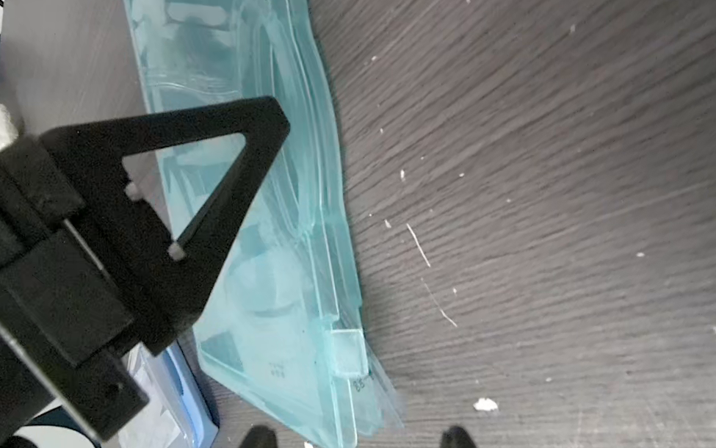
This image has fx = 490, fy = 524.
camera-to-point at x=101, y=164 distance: 143 millimeters
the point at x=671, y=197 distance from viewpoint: 118 millimeters
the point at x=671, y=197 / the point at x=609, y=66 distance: 34 millimeters
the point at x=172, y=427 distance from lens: 396 millimeters
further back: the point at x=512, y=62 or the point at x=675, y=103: The point at x=512, y=62
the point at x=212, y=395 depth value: 373 millimeters
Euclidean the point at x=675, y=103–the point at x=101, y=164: 152 millimeters
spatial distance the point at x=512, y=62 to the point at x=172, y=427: 367 millimeters
